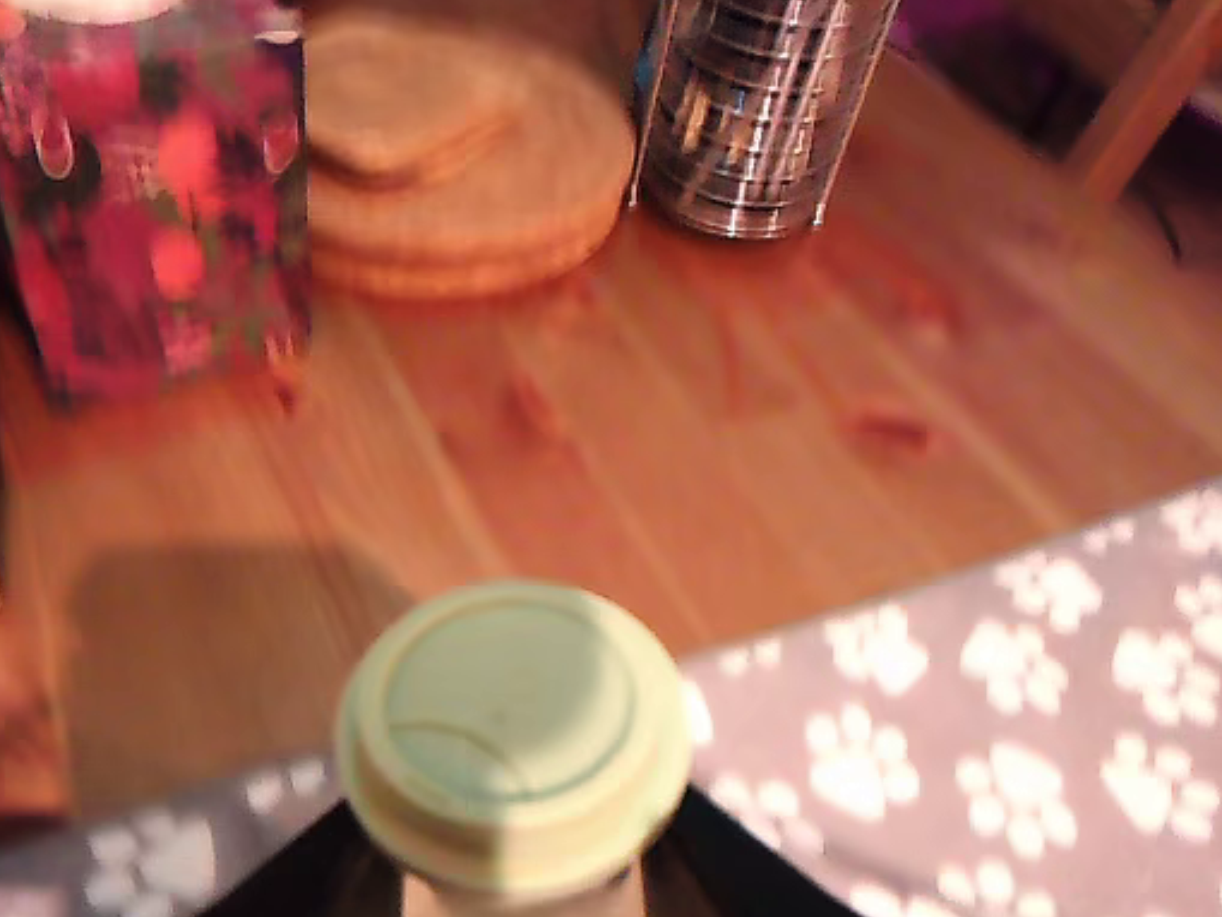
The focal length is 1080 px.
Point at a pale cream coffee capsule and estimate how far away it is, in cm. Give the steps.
Pixel: (512, 730)
Edge pixels: (404, 869), (647, 627)
Size in pixels = √((647 - 404)² + (869 - 627)²) = 343 px
Physical size ≈ 3.5 cm
Depth = focal length · physical size / size in pixels = 1080 · 3.5 / 343 = 11.0 cm
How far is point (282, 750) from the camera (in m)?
0.30
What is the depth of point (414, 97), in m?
0.44
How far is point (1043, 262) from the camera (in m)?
0.49
